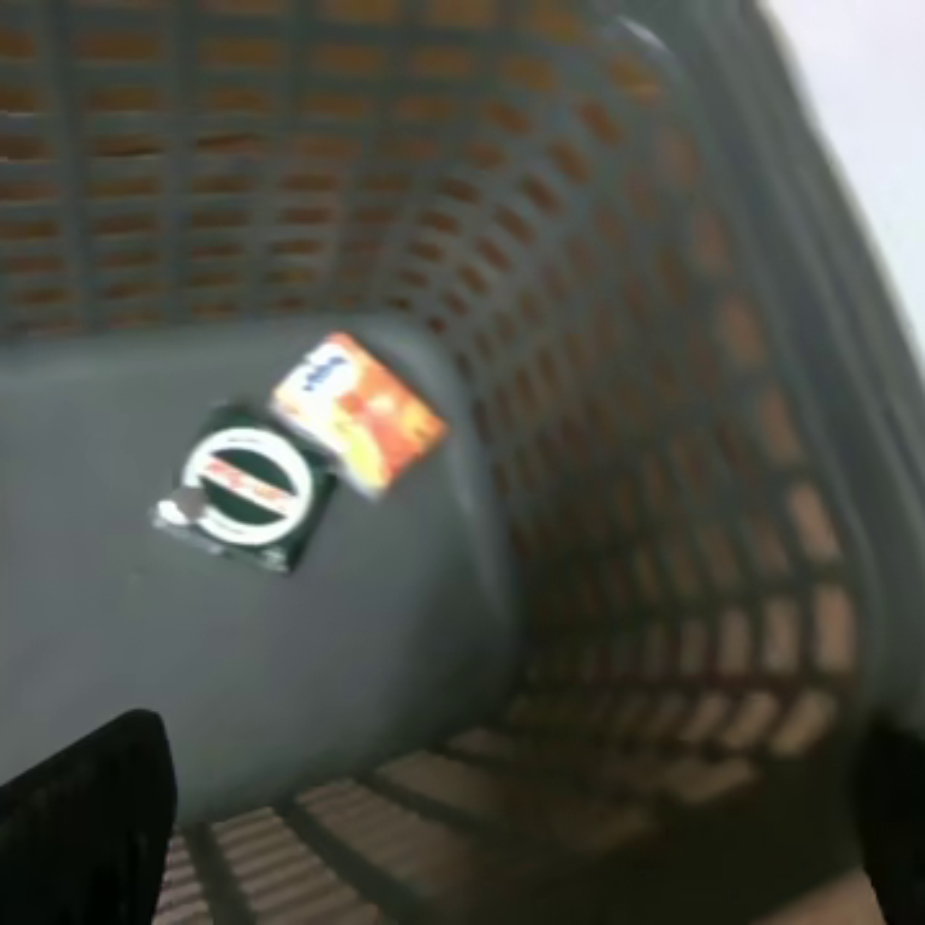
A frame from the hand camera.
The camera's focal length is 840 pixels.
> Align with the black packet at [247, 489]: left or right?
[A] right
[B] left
[B] left
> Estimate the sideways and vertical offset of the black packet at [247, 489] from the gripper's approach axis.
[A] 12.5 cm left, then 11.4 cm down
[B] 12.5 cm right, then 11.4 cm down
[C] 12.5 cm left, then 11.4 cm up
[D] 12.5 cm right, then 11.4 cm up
[A] 12.5 cm left, then 11.4 cm down
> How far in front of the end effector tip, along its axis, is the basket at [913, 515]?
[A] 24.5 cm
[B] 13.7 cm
[B] 13.7 cm
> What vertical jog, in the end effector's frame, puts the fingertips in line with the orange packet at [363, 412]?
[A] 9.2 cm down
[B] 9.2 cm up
[A] 9.2 cm down
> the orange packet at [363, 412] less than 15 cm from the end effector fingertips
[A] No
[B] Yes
[A] No
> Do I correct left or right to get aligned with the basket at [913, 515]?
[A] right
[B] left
[A] right
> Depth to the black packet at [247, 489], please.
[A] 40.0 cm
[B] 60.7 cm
[A] 40.0 cm
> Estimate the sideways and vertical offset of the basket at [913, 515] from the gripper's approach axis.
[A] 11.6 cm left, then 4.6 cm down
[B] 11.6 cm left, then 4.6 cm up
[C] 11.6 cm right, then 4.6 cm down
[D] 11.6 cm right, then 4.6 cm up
[C] 11.6 cm right, then 4.6 cm down
